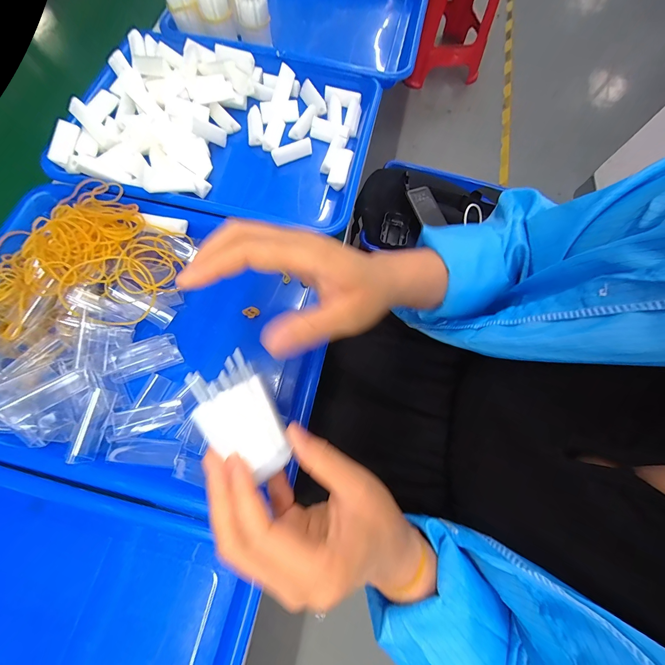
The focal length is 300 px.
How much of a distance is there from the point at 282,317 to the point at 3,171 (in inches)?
74.59

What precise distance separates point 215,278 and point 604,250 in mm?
237

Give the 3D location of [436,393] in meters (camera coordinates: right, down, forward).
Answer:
(0.112, 0.066, 0.324)

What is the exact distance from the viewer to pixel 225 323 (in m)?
0.289

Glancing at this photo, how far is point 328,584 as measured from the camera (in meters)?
0.145

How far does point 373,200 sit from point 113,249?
52.4 cm

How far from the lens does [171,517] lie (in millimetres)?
219

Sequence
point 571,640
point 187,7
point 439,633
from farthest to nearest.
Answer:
1. point 187,7
2. point 439,633
3. point 571,640

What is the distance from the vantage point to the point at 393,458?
32.8 centimetres

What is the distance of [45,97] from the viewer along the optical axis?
1222 mm

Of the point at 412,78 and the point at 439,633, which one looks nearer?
the point at 439,633

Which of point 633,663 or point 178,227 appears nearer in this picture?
point 633,663

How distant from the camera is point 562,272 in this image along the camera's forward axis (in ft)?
0.708

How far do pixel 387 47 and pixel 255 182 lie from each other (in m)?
0.343

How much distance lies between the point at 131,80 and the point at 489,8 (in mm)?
2172

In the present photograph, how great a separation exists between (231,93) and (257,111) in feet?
0.129

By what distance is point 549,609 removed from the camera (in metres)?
0.168

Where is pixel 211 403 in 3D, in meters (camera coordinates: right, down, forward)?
(-0.073, 0.043, 0.181)

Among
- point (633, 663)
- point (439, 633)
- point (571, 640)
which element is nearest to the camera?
point (633, 663)

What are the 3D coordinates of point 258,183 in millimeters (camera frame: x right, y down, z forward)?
(-90, -180, 363)

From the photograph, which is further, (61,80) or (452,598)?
(61,80)

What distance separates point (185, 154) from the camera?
32.9cm

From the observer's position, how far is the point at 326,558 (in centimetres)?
15.2
